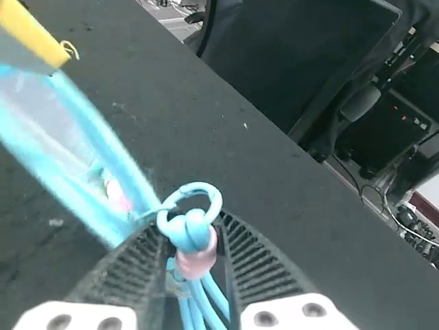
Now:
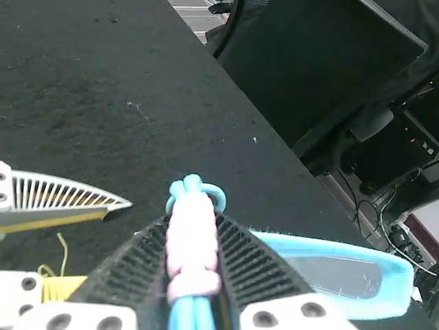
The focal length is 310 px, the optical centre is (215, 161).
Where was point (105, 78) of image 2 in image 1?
[87, 83]
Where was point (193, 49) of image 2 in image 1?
[171, 47]
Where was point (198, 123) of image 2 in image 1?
[185, 116]
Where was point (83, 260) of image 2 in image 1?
[83, 261]
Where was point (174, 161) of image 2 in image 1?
[166, 155]
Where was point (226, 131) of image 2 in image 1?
[214, 121]
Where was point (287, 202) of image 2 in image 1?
[285, 182]
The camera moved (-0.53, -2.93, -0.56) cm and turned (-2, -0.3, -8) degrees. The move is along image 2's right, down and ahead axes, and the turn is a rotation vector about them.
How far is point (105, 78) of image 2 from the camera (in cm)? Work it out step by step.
Same point in image 1: (87, 83)
Lens distortion: small
Corrected for the turn = (87, 83) rotated by (2, 0.3, 8) degrees = (101, 54)
Shift in y = 54 - 78 = -24 px
Pixels from centre = 54 - 161 = -107 px
Depth = (focal length * move down - pixels from centre * move ahead) / shift = (310 * (-2.93) - (-107) * (-0.56)) / (-24) = (-908.3 - 59.92) / (-24) = -968.22 / (-24) = 40.3 cm
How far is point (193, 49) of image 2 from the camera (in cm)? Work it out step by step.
Same point in image 1: (171, 47)
Lens distortion: small
Corrected for the turn = (171, 47) rotated by (2, 0.3, 8) degrees = (189, 30)
Shift in y = 30 - 49 = -19 px
Pixels from centre = 30 - 161 = -131 px
Depth = (focal length * move down - pixels from centre * move ahead) / shift = (310 * (-2.93) - (-131) * (-0.56)) / (-19) = (-908.3 - 73.36) / (-19) = -981.66 / (-19) = 51.7 cm
